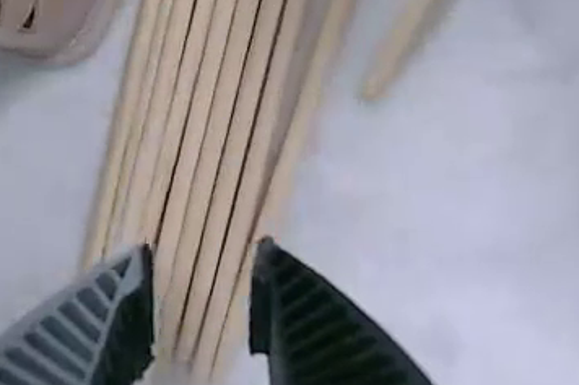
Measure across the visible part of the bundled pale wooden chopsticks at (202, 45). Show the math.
Physical size ≈ 4.4 cm
Edges: (136, 30), (296, 68)
Apparent size = √((296 − 136)² + (68 − 30)²) = 164 px
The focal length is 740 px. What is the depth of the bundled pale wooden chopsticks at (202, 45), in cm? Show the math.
Distance = focal length × physical size ÷ apparent size = 740 × 4.4 ÷ 164 = 19.9 cm
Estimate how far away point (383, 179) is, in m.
0.19
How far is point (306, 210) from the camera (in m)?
0.19
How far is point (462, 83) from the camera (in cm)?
18.1
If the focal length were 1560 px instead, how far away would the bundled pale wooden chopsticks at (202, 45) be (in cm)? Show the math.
Distance = focal length × physical size ÷ apparent size = 1560 × 4.4 ÷ 164 = 41.9 cm
